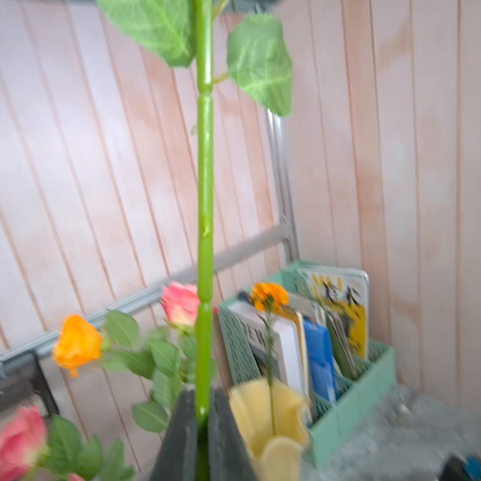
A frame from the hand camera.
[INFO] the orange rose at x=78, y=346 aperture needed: 5.2 cm.
